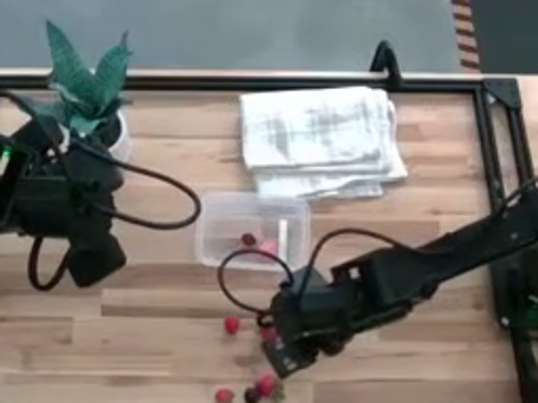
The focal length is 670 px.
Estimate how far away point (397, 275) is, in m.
0.743
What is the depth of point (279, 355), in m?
0.853
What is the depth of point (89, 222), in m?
0.593
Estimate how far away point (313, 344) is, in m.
0.893
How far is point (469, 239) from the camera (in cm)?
70.6
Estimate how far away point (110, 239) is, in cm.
70.6
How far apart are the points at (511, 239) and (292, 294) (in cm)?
24.4
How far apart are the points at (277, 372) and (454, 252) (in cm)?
28.1
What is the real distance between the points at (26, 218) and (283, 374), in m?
0.413
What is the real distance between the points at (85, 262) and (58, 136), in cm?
14.2
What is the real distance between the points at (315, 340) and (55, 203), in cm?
44.3
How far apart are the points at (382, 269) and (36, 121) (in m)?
0.415
